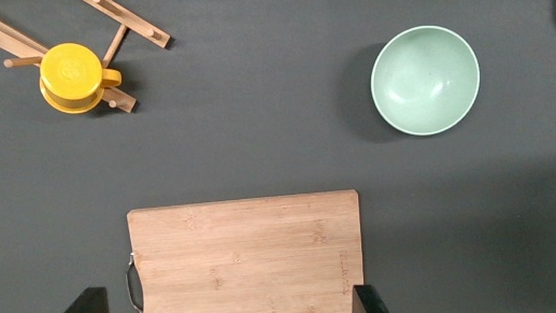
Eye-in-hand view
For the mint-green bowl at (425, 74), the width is 5.2 in.
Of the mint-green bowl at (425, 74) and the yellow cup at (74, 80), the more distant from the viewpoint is the mint-green bowl.
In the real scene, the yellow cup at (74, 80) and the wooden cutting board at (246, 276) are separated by 13.9 in, point to point.
